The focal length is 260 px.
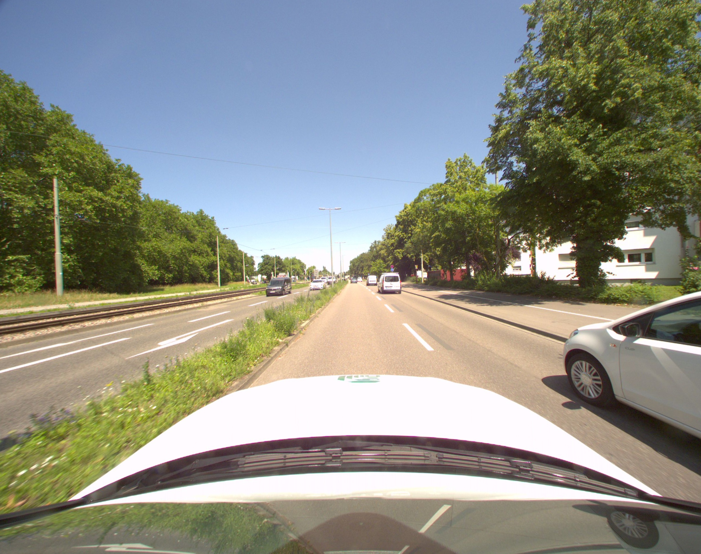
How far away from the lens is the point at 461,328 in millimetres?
7607

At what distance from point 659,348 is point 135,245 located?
39.5m

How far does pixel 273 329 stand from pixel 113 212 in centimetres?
3107

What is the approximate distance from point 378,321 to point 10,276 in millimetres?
33072

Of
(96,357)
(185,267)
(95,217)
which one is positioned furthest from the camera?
(185,267)

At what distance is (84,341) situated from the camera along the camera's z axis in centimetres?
769

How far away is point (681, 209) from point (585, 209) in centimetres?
266

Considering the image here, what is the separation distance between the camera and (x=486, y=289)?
1963 cm

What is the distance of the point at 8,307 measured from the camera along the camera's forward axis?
16.8 m

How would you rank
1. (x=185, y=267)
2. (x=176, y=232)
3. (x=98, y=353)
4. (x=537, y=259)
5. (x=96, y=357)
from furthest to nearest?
(x=176, y=232), (x=185, y=267), (x=537, y=259), (x=98, y=353), (x=96, y=357)

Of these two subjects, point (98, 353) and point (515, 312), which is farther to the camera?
point (515, 312)

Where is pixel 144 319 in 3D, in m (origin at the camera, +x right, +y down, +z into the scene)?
(-9.88, 2.04, 12.28)

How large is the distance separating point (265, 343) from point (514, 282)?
655 inches

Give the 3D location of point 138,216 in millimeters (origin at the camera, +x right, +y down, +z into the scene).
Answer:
(-25084, -6785, 30298)

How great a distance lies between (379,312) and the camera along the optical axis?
36.7 feet

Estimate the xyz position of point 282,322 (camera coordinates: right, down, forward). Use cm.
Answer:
(-178, 113, 641)

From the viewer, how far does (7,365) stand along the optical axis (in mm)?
5603

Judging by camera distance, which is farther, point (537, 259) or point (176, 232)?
point (176, 232)

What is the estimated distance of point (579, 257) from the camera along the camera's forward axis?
470 inches

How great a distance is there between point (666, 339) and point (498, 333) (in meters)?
4.66

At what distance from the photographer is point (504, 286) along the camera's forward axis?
1780 centimetres

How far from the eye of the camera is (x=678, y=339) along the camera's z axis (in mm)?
2083

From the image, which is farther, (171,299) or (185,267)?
(185,267)
